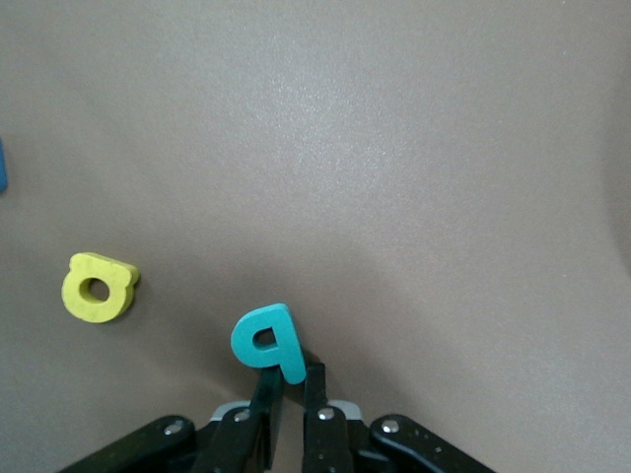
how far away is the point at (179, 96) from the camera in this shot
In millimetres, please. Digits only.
150
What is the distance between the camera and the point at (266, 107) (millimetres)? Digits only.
151
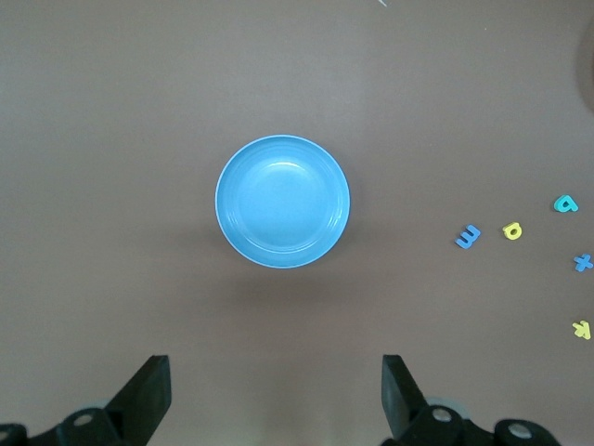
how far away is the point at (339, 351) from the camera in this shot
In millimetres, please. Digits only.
605
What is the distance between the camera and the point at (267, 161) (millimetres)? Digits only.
533
